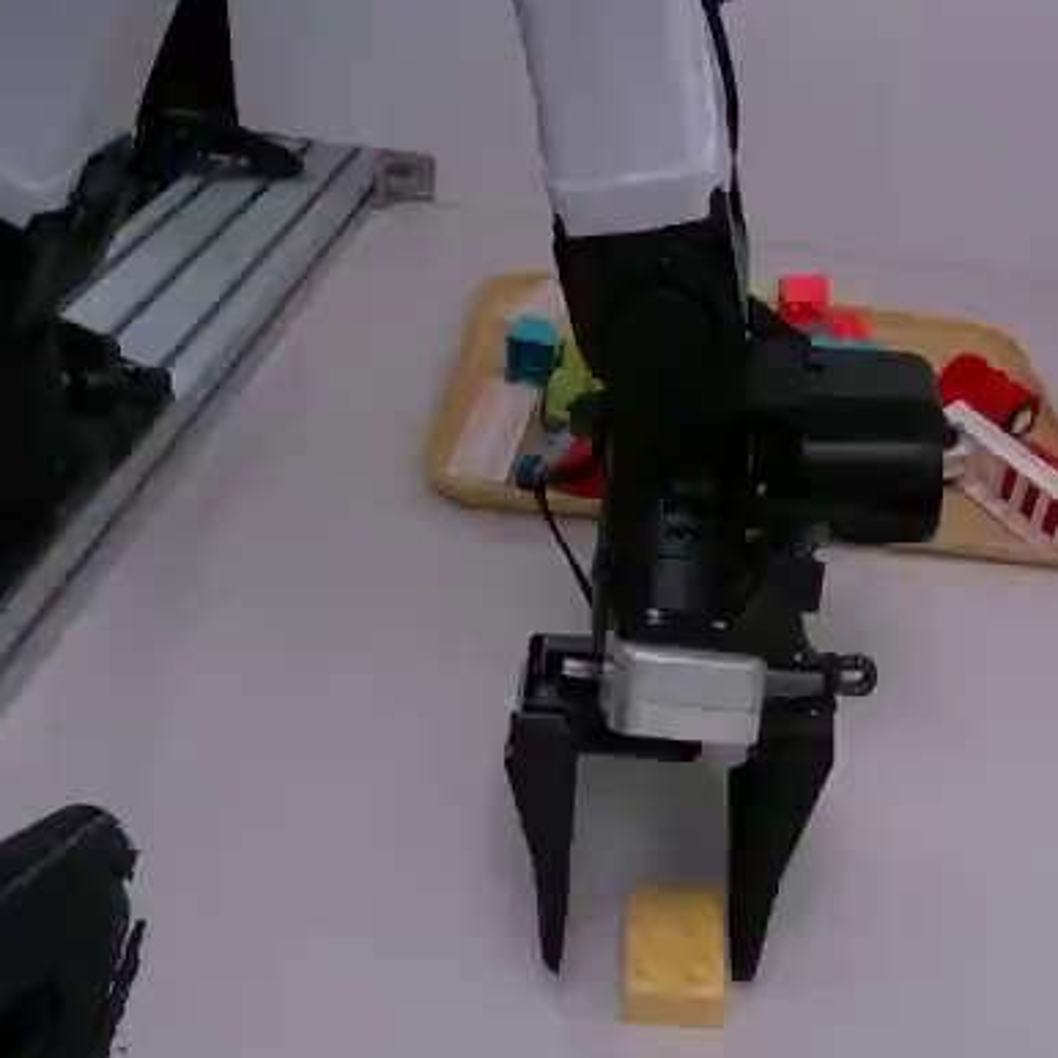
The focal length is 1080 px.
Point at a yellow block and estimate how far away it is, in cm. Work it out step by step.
Location: (675, 927)
Opposite edges: (626, 956), (724, 956)
Apparent size = 724 - 626 = 98 px
True size ≈ 3.2 cm
Depth = focal length × true size / apparent size = 1080 × 3.2 / 98 = 35.3 cm
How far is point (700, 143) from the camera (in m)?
0.32
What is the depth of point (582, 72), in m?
0.31
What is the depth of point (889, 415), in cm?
36.8
